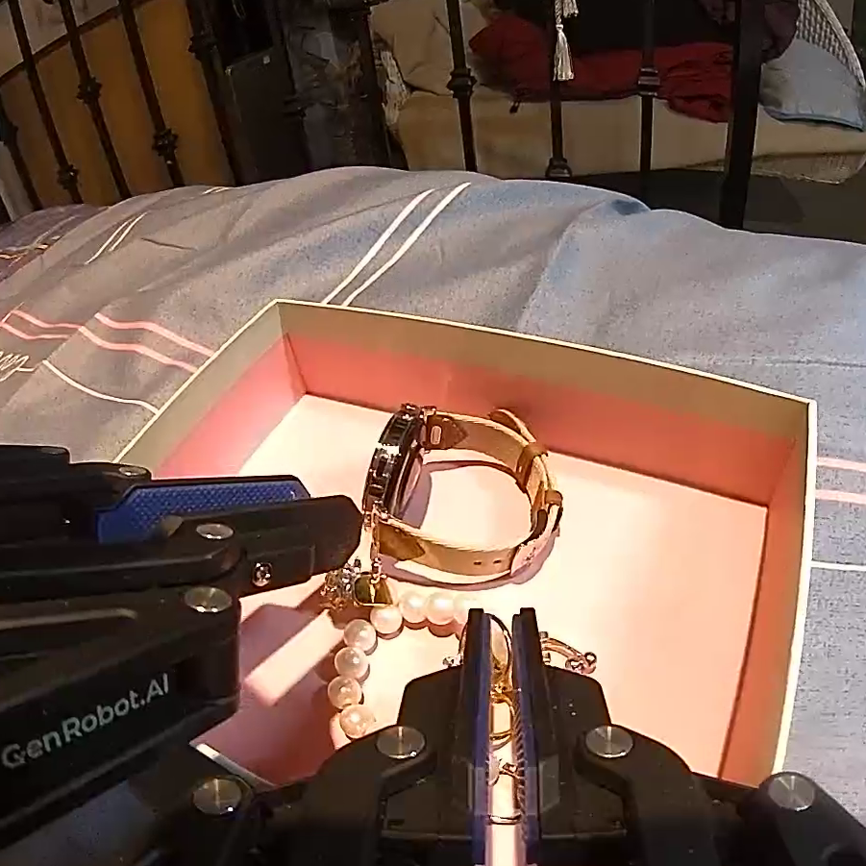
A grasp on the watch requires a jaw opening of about 59 mm.
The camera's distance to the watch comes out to 180 mm.
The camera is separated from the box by 179 mm.
